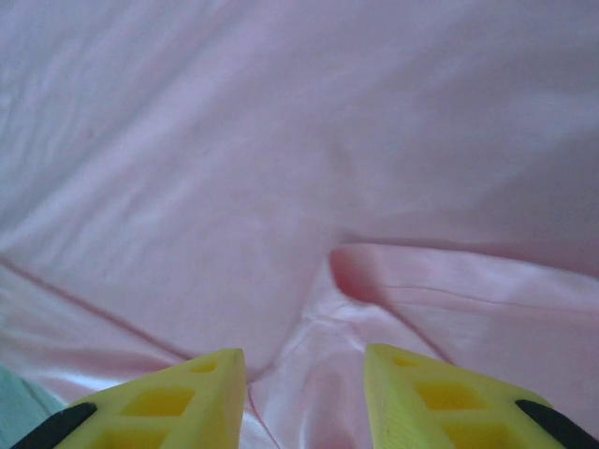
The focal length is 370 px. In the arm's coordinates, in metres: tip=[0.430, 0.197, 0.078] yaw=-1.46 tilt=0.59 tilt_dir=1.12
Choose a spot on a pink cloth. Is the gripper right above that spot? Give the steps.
Pink cloth: pixel (197, 147)
Spot straight below the gripper: (375, 296)
Offset right in the image: about -0.091 m
Offset up in the image: about 0.061 m
Image right, in the arm's axes = (cos(yaw), sin(yaw)) = (cos(-1.46), sin(-1.46)) = (0.111, -0.994)
Image up, in the arm's axes = (-sin(yaw), cos(yaw)) = (0.994, 0.111)
Move = offset right * image right + offset up * image up = -0.091 * (0.111, -0.994) + 0.061 * (0.994, 0.111) = (0.051, 0.097) m
New position = tip + move = (0.430, 0.197) + (0.051, 0.097) = (0.481, 0.294) m
Length of the move = sqrt(0.051^2 + 0.097^2) = 0.110 m
Lined up (within 0.02 m)? 0.110 >= 0.02, so no
